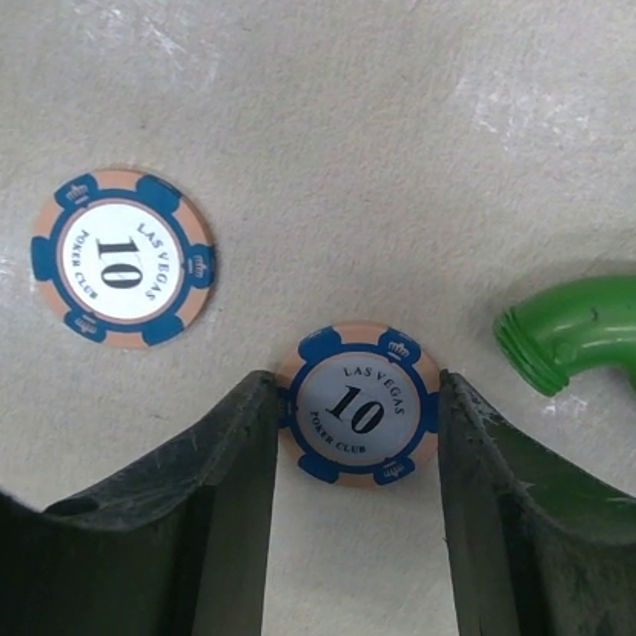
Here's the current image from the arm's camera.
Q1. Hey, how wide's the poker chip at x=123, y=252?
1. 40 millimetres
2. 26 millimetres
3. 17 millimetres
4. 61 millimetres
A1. 1.

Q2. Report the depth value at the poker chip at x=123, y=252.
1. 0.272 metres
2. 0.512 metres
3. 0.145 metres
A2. 3.

